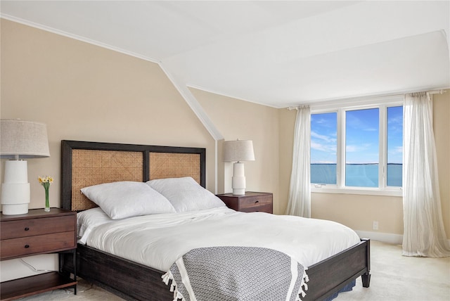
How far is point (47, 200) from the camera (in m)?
2.963
